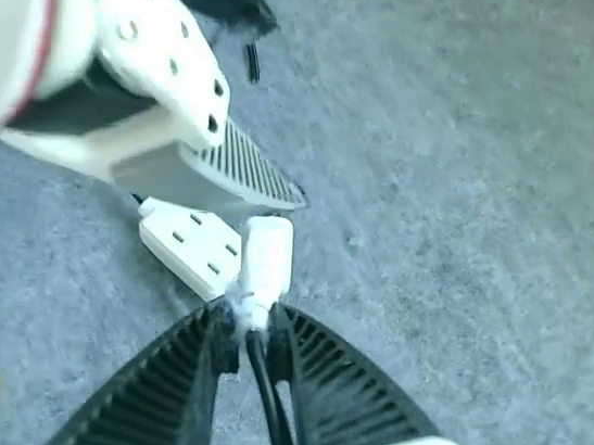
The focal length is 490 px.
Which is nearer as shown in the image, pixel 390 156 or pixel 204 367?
pixel 204 367

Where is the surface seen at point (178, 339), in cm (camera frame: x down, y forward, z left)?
(2.5, 10.7, 2.6)

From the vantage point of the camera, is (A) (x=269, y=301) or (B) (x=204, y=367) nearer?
(B) (x=204, y=367)

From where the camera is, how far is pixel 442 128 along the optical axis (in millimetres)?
291

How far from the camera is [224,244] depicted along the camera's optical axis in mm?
225

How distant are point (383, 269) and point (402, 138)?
8.1 cm

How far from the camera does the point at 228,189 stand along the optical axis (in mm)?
132

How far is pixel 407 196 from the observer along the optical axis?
0.27 m

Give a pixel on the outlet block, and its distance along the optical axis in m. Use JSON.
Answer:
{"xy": [191, 238], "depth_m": 0.223}

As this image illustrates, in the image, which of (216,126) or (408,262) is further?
(408,262)

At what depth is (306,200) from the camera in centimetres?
25.9

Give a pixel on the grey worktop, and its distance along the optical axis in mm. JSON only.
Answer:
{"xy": [451, 168], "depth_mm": 282}

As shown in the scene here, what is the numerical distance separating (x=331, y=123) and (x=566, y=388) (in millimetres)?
182

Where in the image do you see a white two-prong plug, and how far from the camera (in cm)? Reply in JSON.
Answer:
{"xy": [264, 256], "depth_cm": 12.8}

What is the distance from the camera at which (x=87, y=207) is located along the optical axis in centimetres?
23.8

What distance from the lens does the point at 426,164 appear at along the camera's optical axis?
28.0 cm

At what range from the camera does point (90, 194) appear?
241mm

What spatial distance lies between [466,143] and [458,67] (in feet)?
0.18

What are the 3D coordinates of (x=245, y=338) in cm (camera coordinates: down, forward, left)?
(2.8, 12.0, 1.2)

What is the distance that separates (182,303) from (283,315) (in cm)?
12.1
